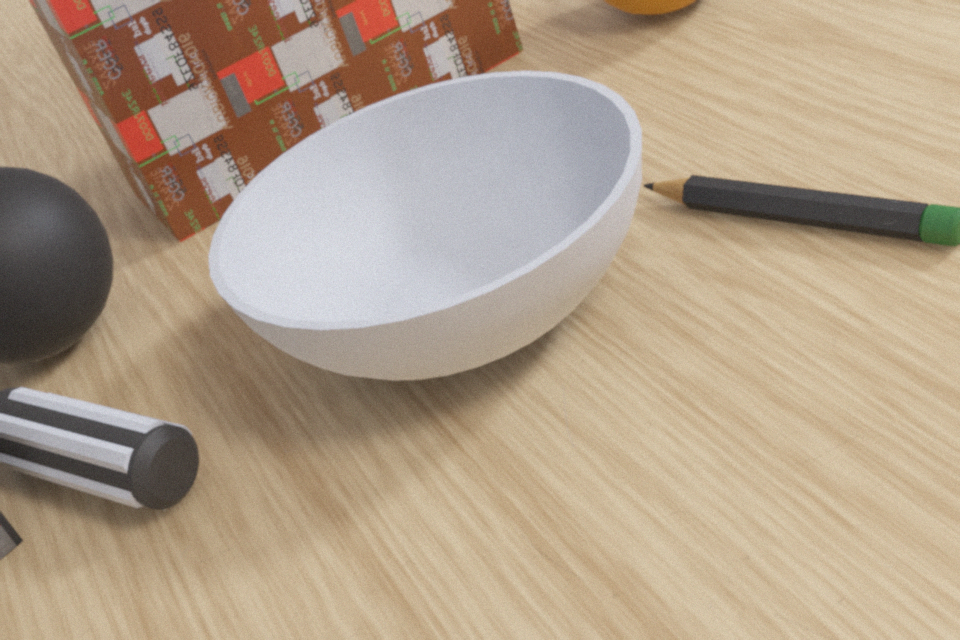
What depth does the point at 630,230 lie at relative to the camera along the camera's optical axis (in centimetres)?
36.3

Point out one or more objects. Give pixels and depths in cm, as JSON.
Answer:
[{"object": "pencil", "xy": [817, 208], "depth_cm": 33.0}]

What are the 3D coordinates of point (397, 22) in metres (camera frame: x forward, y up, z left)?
(0.455, 0.116, 0.032)

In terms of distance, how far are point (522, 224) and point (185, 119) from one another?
13.9 cm

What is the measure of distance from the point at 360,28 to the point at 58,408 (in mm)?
194

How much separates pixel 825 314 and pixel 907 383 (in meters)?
0.034

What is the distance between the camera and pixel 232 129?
17.21 inches

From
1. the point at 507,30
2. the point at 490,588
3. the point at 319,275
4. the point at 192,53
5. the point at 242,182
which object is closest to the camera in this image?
the point at 490,588

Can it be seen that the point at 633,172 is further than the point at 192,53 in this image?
No

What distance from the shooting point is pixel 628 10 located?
47.2 cm

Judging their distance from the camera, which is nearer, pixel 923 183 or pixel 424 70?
pixel 923 183

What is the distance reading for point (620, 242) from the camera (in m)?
0.311

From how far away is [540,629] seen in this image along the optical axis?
0.829 ft

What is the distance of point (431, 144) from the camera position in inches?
15.23

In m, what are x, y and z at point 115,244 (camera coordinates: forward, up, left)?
(0.460, 0.030, 0.144)

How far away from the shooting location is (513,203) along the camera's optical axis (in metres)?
0.378

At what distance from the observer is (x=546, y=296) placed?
11.45 inches

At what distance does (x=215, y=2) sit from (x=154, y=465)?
0.186 meters
